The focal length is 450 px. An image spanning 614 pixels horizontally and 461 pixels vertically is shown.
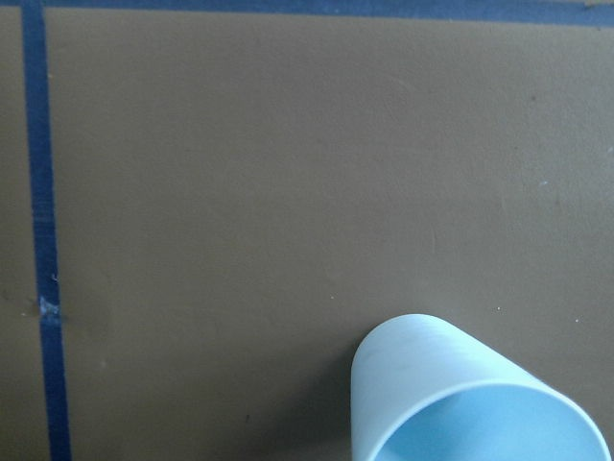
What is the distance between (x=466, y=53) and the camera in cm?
19.2

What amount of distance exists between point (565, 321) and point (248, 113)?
176 mm

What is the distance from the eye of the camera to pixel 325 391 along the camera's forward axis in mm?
211

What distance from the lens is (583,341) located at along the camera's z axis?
0.214 meters

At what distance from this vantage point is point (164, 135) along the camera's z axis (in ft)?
0.625

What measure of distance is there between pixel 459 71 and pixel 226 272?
0.134 meters

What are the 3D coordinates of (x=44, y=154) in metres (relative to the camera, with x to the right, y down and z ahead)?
(-0.111, -0.034, 0.189)

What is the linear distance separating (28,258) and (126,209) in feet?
0.159

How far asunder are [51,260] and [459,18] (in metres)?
0.205

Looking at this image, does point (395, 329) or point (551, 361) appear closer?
point (395, 329)

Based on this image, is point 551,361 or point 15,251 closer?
point 15,251

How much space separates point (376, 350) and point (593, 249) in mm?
115

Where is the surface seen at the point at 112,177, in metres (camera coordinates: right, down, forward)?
(-0.084, -0.024, 0.192)

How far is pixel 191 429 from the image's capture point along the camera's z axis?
0.211 m

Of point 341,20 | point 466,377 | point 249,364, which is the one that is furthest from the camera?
point 249,364

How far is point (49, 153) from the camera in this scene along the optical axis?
7.44 inches

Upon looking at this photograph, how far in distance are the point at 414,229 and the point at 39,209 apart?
0.165 meters

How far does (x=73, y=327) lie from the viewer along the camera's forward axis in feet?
0.658

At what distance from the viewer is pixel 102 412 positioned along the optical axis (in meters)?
0.207

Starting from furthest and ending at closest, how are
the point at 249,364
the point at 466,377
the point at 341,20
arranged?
the point at 249,364 > the point at 341,20 > the point at 466,377

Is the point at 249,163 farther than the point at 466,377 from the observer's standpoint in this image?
Yes

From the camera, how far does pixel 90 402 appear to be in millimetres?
206

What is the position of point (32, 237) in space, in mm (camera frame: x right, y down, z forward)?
(-120, 2, 194)
